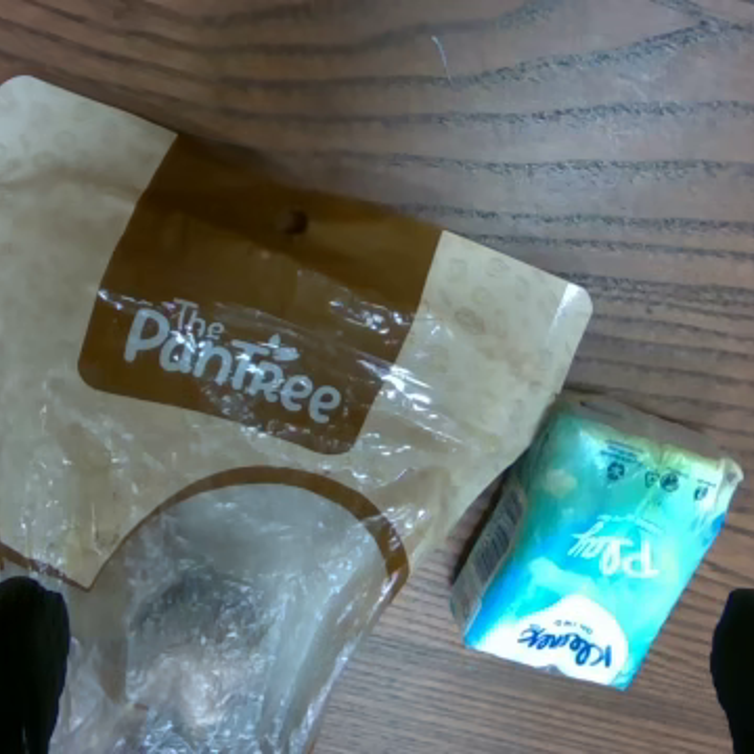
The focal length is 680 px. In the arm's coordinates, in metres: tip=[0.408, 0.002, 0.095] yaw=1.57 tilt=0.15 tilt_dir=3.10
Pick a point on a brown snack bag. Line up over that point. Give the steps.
Brown snack bag: pixel (271, 359)
Going straight down, the gripper lands at: (378, 416)
Offset right in the image ≈ -0.026 m
Offset up in the image ≈ 0.015 m
Image right, in the arm's axes = (cos(yaw), sin(yaw)) = (cos(1.57), sin(1.57)) = (0.001, 1.000)
Image up, in the arm's axes = (-sin(yaw), cos(yaw)) = (-1.000, 0.001)
Move = offset right × image right + offset up × image up = -0.026 × (0.001, 1.000) + 0.015 × (-1.000, 0.001) = (-0.015, -0.026) m
Goal = tip + move = (0.408, 0.002) + (-0.015, -0.026) = (0.393, -0.024) m
Length of the move = √((-0.015)² + (-0.026)²) = 0.030 m
Already lined up (within 0.02 m)? 0.030 ≥ 0.02, so no
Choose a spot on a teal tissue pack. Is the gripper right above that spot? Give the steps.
Teal tissue pack: pixel (621, 484)
Going straight down, the gripper lands at: (378, 416)
Offset right in the image ≈ 0.061 m
Offset up in the image ≈ -0.015 m
Image right, in the arm's axes = (cos(yaw), sin(yaw)) = (cos(1.57), sin(1.57)) = (0.001, 1.000)
Image up, in the arm's axes = (-sin(yaw), cos(yaw)) = (-1.000, 0.001)
Move = offset right × image right + offset up × image up = 0.061 × (0.001, 1.000) + (-0.015) × (-1.000, 0.001) = (0.015, 0.061) m
Goal = tip + move = (0.408, 0.002) + (0.015, 0.061) = (0.423, 0.063) m
Length of the move = √(0.015² + 0.061²) = 0.063 m
Lined up (within 0.02 m)? 0.063 ≥ 0.02, so no
